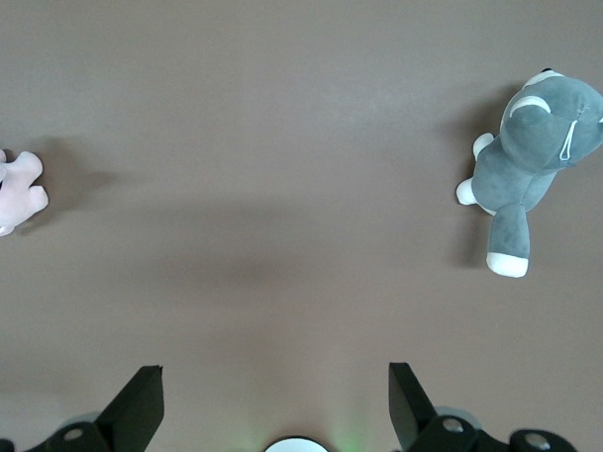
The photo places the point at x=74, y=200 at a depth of 24.9 in.
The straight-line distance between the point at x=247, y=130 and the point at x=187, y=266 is 9.8 in.
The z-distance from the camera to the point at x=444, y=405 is 27.1 in.
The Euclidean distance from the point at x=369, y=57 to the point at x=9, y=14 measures 21.5 in.
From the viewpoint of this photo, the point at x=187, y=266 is 25.6 in away.
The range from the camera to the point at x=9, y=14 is 22.7 in.
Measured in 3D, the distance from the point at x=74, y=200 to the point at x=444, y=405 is 29.0 in.
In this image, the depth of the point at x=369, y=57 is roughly 22.6 in.
